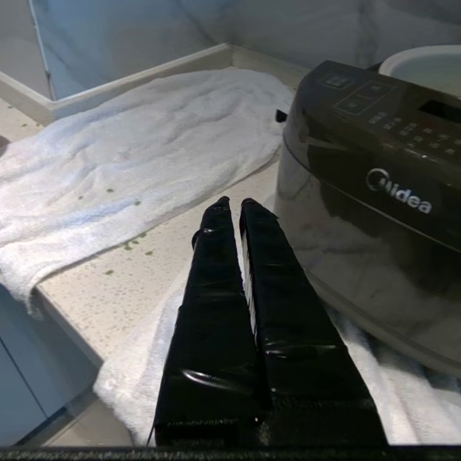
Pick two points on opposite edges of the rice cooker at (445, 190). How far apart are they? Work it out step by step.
Actual size ≈ 18.9 cm
Opposite edges: (445, 91), (445, 372)
Size in the image = 372 - 91 = 281 px
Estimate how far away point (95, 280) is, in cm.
41.0
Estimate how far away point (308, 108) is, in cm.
27.5
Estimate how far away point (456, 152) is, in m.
0.219
